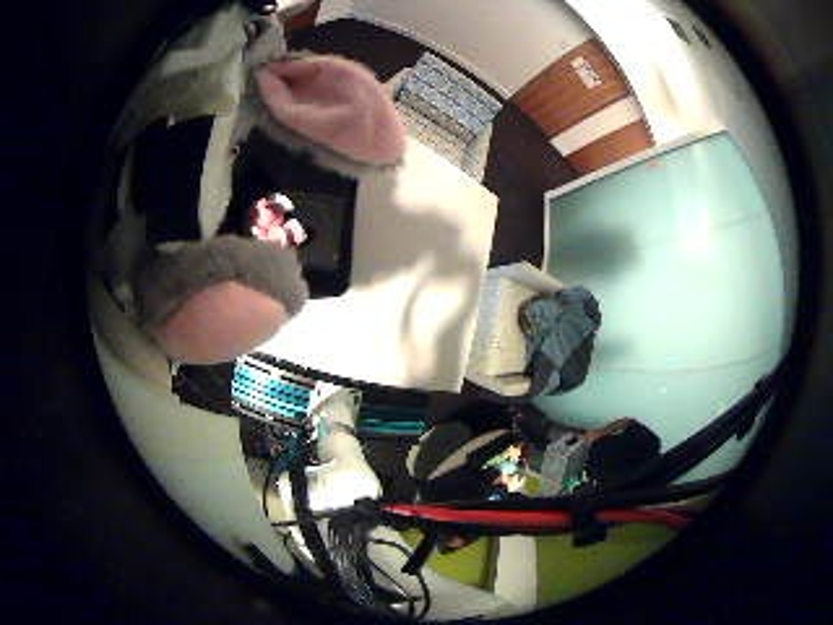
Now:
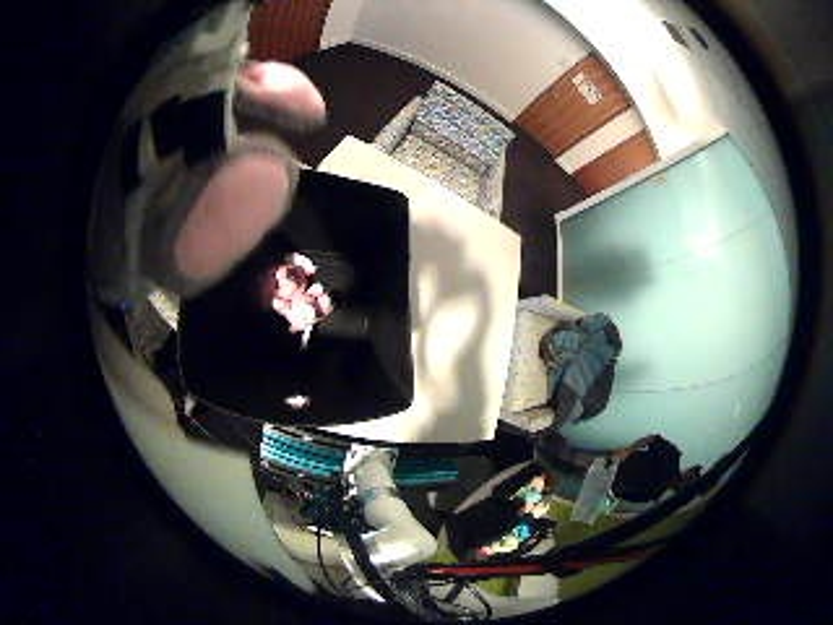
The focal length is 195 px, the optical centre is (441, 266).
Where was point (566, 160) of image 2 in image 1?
[560, 141]
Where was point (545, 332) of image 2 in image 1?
[524, 300]
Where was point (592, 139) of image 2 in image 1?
[588, 123]
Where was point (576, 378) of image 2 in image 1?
[554, 349]
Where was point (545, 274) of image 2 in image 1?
[531, 249]
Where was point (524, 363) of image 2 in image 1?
[502, 328]
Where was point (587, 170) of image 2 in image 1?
[581, 153]
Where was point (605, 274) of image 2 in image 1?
[591, 252]
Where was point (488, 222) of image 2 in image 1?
[466, 181]
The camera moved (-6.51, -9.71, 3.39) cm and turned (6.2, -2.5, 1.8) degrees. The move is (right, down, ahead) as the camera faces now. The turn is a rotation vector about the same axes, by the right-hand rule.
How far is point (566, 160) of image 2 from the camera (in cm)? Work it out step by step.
In image 1: (560, 141)
Lens distortion: too large to triangulate
Estimated depth ≈ 355.3 cm
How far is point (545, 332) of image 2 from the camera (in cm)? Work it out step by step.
In image 1: (524, 300)
Lens distortion: too large to triangulate
Estimated depth ≈ 122.0 cm
